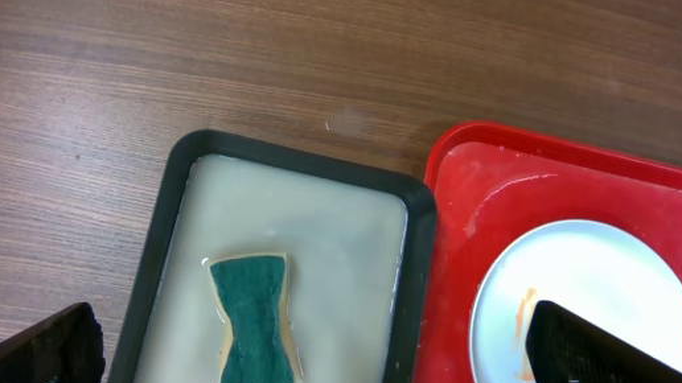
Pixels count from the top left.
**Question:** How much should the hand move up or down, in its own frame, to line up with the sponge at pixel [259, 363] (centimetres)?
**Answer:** down 16.1

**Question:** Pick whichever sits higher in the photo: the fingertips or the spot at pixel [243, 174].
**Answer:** the spot at pixel [243, 174]

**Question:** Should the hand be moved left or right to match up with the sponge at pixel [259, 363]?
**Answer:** left

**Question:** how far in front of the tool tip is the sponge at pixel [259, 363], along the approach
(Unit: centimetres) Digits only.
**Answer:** 12.5

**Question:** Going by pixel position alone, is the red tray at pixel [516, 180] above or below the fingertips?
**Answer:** above

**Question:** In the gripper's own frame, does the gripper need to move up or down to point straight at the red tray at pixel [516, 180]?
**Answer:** down

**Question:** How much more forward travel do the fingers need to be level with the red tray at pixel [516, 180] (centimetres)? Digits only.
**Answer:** 24.1

